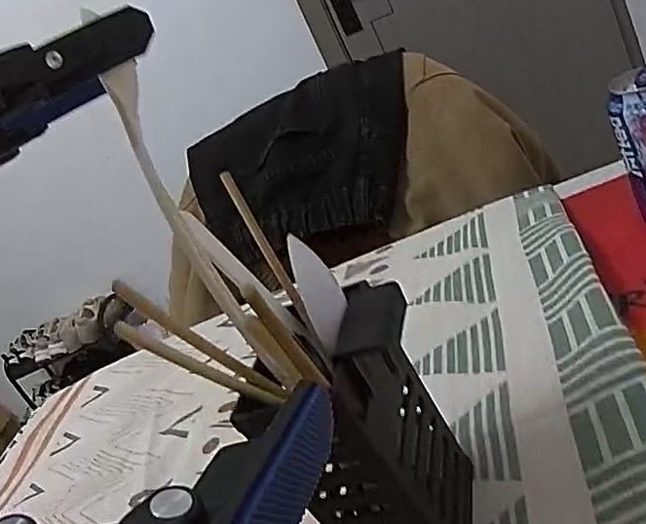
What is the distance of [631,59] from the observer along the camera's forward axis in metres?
1.564

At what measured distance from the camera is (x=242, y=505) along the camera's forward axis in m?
0.090

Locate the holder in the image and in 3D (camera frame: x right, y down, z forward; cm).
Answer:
[398,486], at (2.5, 8.6, 21.7)

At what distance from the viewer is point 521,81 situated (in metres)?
1.651

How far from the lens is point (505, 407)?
315 millimetres

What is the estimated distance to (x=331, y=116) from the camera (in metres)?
0.703

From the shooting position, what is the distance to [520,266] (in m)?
0.434

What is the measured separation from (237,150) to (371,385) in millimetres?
591

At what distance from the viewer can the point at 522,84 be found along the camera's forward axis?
165.4cm

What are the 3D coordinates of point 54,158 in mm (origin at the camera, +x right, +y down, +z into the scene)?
(-970, -336, 1945)

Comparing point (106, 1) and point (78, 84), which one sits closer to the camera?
point (78, 84)

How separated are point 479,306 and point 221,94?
1530 mm

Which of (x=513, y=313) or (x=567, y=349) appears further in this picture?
(x=513, y=313)

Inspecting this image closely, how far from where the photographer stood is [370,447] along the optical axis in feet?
0.685

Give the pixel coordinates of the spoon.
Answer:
(144, 155)

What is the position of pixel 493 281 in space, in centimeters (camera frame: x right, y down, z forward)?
(12.8, 1.6, 44.0)

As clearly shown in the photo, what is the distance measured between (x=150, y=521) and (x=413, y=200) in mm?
597

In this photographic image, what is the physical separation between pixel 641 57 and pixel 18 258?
232.4 cm

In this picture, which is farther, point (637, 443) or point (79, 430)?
point (79, 430)
